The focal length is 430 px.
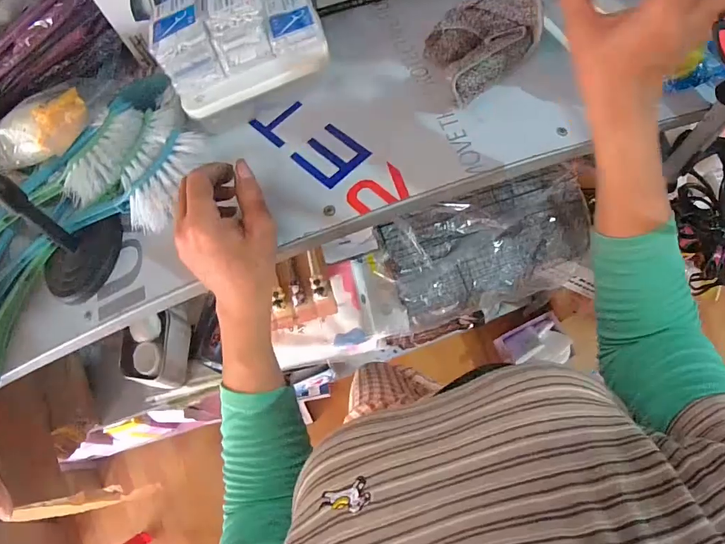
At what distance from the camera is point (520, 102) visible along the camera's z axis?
1.267ft

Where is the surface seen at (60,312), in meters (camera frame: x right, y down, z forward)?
(-0.328, 0.041, 0.380)

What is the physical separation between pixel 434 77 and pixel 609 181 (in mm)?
228

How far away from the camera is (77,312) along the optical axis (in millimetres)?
377

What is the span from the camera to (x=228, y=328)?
13.68 inches

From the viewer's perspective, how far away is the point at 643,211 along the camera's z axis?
0.858ft

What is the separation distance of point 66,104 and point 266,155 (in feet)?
0.75

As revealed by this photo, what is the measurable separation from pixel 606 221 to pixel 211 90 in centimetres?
36.7

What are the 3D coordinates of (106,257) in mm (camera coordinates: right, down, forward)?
(-260, -15, 382)

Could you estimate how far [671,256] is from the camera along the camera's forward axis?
0.27 meters

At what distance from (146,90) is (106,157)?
92 millimetres

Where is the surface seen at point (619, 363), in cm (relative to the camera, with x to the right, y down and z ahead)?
(20.4, 7.4, 29.7)

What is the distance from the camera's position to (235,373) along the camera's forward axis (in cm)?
35.2

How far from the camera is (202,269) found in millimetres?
325

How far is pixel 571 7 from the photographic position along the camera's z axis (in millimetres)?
201

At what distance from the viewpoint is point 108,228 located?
38.5 centimetres
